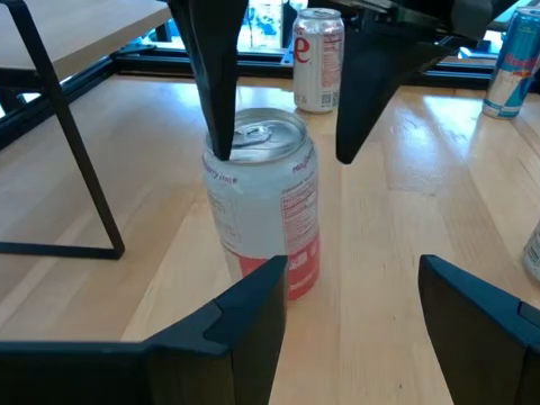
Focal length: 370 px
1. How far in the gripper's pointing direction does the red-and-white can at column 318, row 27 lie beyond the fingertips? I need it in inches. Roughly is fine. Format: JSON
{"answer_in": 15}
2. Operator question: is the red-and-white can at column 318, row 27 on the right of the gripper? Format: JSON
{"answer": false}
